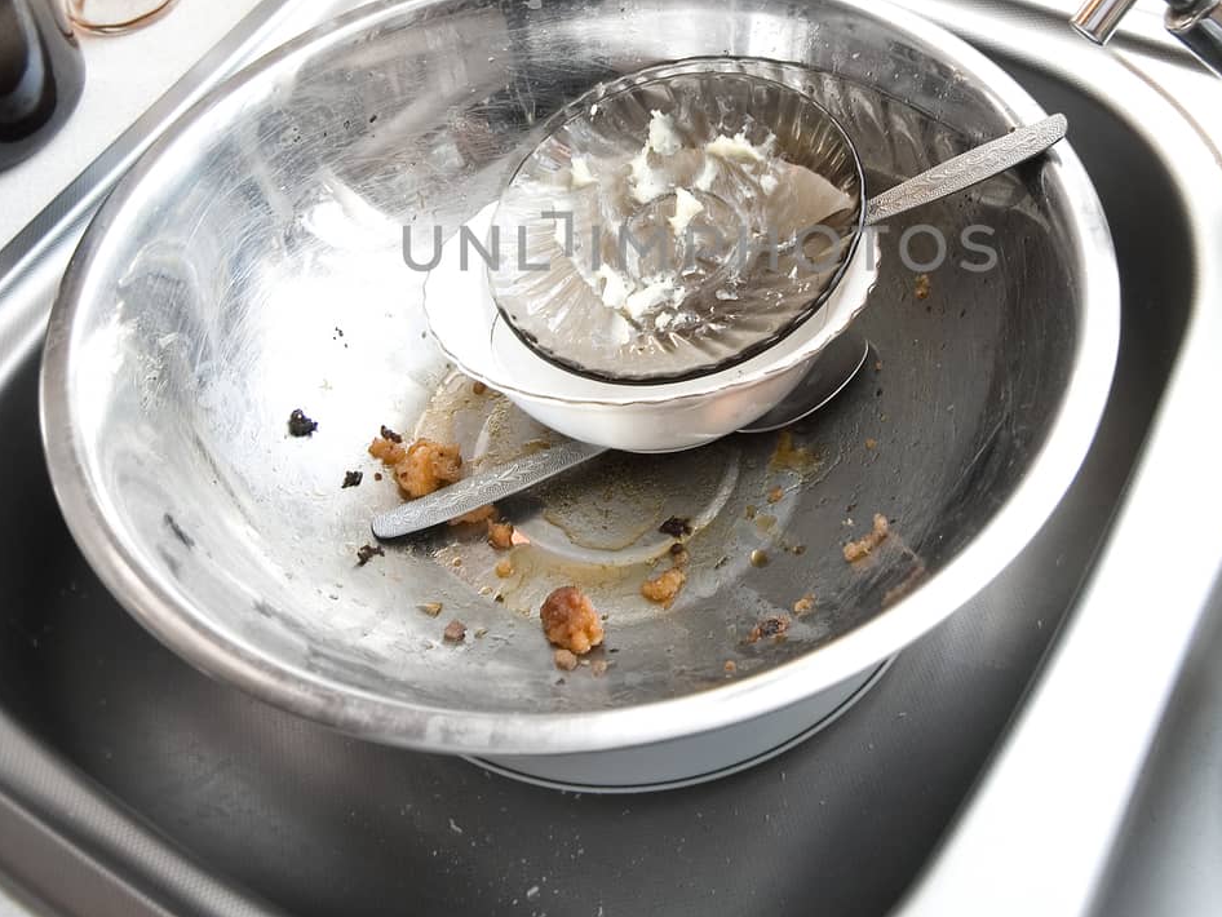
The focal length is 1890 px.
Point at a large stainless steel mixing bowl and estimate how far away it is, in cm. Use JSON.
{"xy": [349, 345], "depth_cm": 63.3}
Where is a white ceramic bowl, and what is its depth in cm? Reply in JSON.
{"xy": [612, 401], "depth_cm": 56.2}
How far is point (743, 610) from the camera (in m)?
0.575
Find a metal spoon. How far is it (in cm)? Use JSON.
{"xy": [584, 453], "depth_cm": 59.8}
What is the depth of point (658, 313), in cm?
59.8
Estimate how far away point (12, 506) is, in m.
0.604
